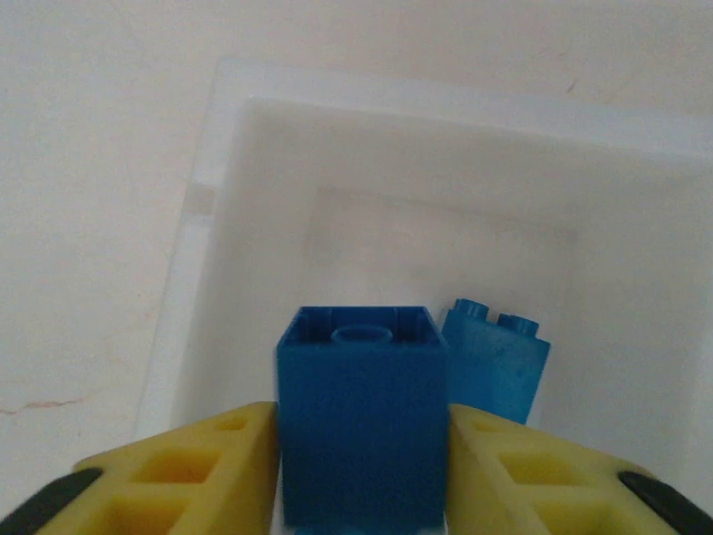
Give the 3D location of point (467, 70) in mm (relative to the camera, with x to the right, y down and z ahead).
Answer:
(45, -78, 173)

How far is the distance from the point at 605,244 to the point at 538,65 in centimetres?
8.1

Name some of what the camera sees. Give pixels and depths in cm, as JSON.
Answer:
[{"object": "square blue plastic brick", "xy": [358, 435], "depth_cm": 8.1}, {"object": "low white plastic tray", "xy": [205, 201], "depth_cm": 10.1}]

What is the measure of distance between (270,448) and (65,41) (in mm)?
215

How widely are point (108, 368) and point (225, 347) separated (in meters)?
0.100

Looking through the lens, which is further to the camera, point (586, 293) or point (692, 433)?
point (586, 293)

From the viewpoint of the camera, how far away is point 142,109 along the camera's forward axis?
192 millimetres

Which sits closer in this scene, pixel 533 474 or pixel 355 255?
pixel 533 474

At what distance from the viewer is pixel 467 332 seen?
133 millimetres

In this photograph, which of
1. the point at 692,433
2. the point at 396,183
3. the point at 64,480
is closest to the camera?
the point at 64,480

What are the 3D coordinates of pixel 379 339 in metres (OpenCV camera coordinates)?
(0.005, 0.015, 0.092)

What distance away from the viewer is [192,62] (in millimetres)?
190

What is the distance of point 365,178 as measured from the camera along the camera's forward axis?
0.479 ft

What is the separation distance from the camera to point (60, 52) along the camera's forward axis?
0.655ft

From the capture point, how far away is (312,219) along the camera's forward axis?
0.573 ft

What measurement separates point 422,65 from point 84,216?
15.9 centimetres

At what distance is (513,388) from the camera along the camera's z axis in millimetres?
130

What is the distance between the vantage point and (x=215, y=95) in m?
0.102
